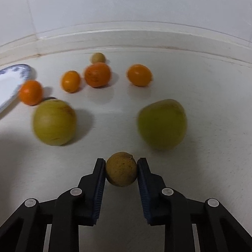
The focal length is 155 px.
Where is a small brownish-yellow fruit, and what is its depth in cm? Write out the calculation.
Location: (121, 168)
Edge pixels: (105, 169), (137, 169)
Apparent size = 137 - 105 = 32 px
Physical size ≈ 2.2 cm
Depth = focal length × physical size / apparent size = 155 × 2.2 / 32 = 10.7 cm
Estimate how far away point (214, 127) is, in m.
0.167
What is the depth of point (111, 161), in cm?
10.6
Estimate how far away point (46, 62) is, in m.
0.312
